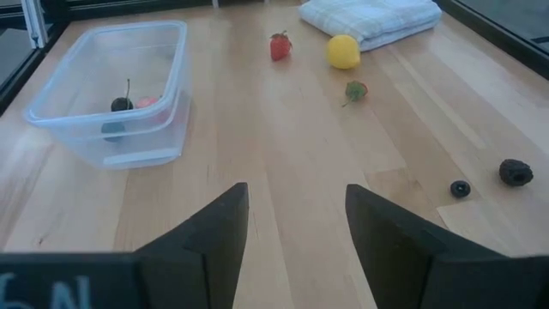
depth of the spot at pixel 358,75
36.9 cm or so.
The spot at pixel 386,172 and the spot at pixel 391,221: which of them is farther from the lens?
The farther one is the spot at pixel 386,172.
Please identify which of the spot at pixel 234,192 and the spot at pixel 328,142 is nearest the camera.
The spot at pixel 234,192 is closer.
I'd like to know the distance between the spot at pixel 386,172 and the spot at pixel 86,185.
It's about 28.6 cm.
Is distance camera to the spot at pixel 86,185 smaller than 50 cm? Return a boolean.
True
